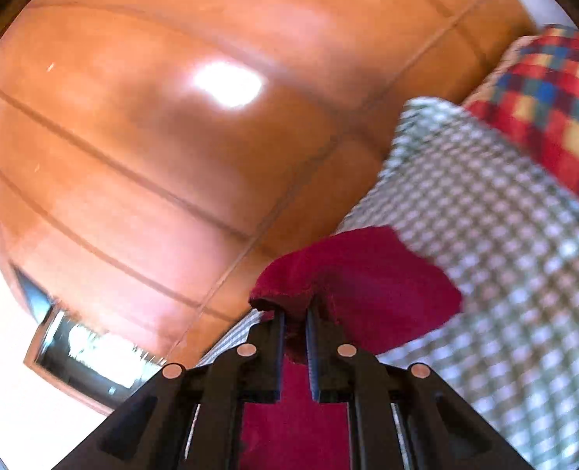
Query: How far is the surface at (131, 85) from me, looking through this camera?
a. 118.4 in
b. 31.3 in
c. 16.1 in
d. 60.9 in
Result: c. 16.1 in
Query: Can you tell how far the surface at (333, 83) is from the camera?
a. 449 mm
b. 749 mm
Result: a. 449 mm
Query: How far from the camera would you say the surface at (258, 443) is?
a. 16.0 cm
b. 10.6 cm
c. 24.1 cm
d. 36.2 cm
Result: d. 36.2 cm
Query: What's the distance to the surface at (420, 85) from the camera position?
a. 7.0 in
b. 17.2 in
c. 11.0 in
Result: b. 17.2 in
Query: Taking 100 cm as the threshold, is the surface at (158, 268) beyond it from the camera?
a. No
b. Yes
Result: a. No
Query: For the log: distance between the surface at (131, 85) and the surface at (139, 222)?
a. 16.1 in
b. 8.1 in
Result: a. 16.1 in
